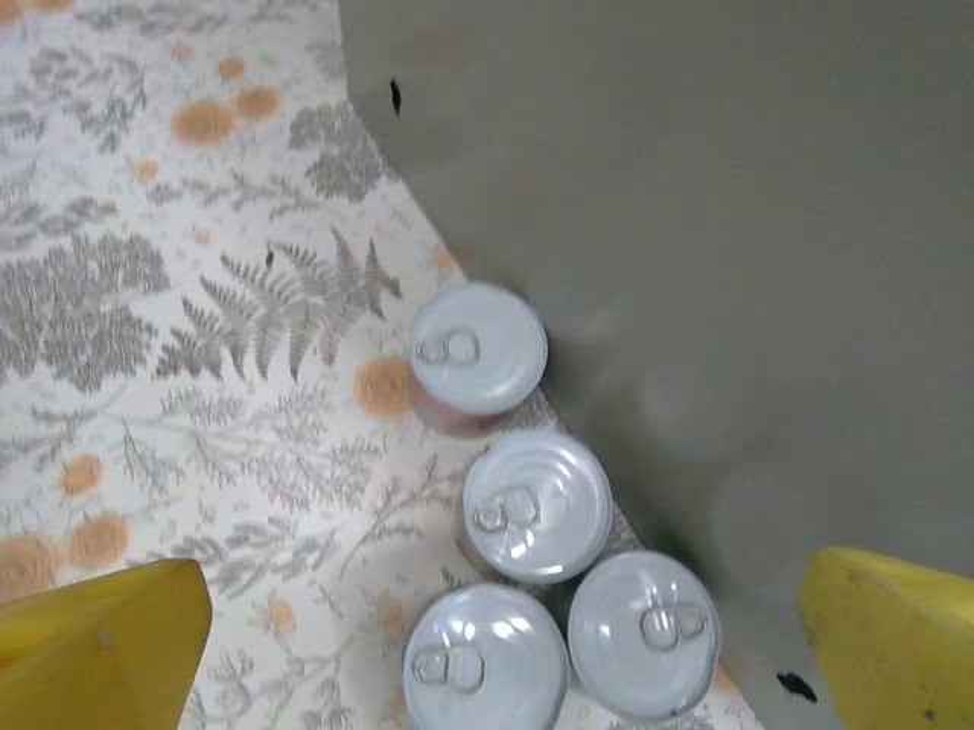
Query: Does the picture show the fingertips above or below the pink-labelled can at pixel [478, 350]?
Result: Below
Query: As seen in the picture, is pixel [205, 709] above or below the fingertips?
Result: Below
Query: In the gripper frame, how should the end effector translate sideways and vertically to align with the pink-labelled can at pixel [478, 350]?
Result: 1.0 cm to the left, then 6.0 cm down
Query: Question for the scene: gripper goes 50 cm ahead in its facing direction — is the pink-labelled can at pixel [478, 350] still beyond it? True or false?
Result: False
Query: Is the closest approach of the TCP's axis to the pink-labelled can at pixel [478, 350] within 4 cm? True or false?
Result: False
